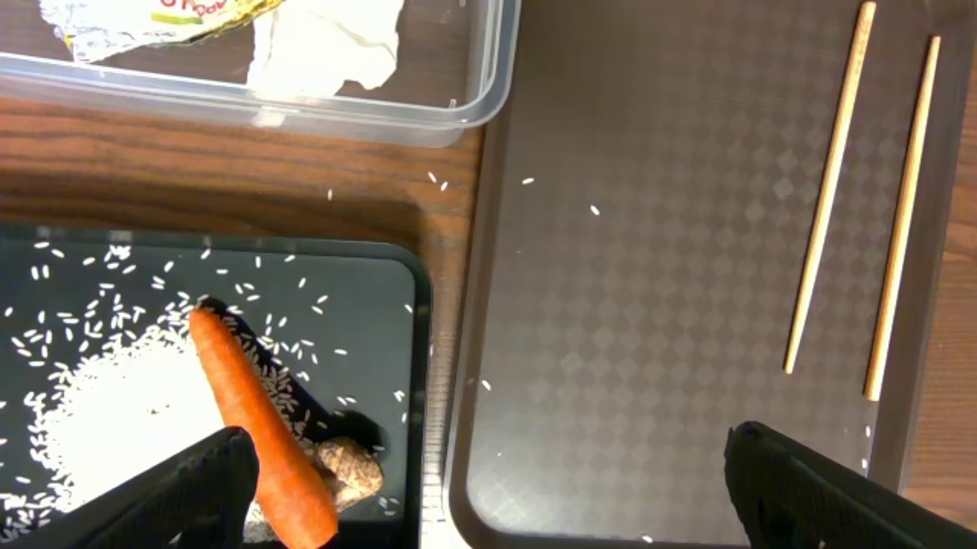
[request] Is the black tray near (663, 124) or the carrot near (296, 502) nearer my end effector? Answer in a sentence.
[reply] The carrot is nearer.
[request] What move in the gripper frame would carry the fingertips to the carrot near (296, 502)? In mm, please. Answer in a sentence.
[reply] Move the gripper 95 mm left, 134 mm down and 97 mm forward.
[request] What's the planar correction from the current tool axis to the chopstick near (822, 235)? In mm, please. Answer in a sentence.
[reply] You'd move 215 mm right and 45 mm down.
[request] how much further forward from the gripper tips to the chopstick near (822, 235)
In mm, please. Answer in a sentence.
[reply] That'd be 229 mm.
